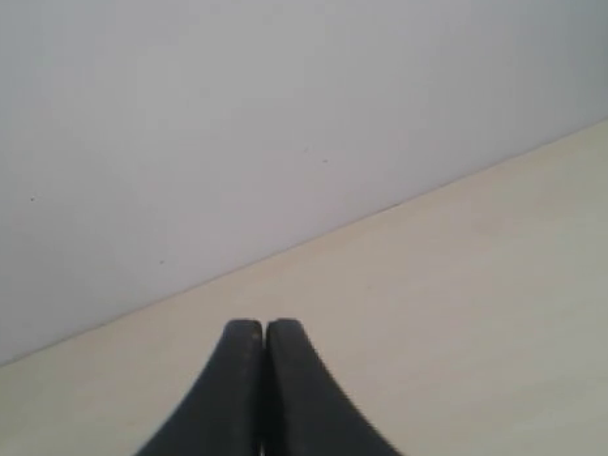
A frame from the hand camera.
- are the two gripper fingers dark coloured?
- Yes, both fingers look black or very dark.
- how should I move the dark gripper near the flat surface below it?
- Approach slowly and stop at light contact so the fingertips don't scrape or press into the surface.
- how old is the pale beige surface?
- Can't tell its age from a photo.
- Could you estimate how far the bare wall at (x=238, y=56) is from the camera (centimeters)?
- 58.9 centimetres
